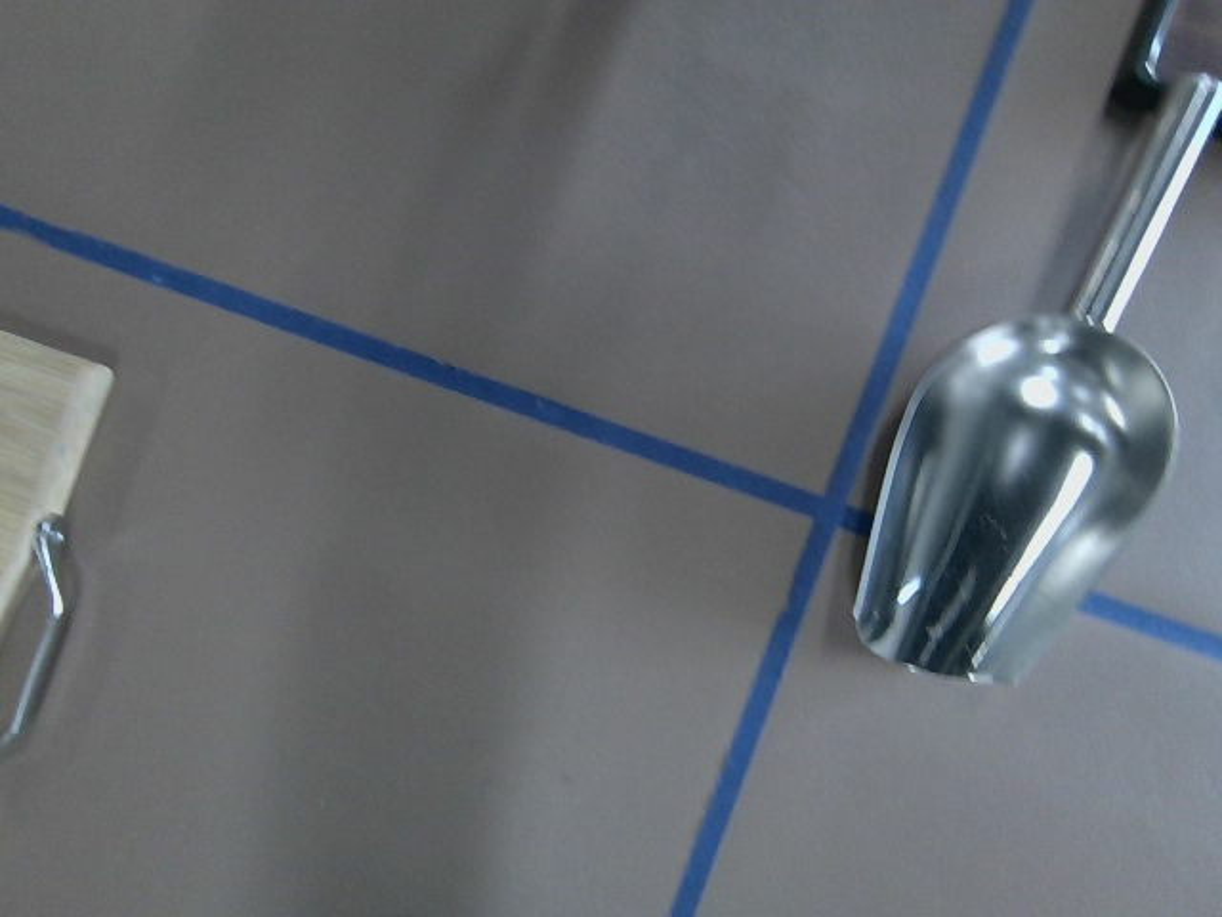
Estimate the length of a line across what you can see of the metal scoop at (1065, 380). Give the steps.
Actual size ≈ 8.2 cm
Opposite edges: (987, 327), (1173, 454)
Size in pixels = √((1173 − 987)² + (454 − 327)²) = 225 px
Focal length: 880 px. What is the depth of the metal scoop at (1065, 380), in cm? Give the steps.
Distance = focal length × actual size ÷ size in pixels = 880 × 8.2 ÷ 225 = 32.1 cm
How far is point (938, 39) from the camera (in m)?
0.363
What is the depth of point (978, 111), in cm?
36.3
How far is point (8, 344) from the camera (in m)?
0.341
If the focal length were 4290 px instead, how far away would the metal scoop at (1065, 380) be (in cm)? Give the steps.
Distance = focal length × actual size ÷ size in pixels = 4290 × 8.2 ÷ 225 = 156.3 cm
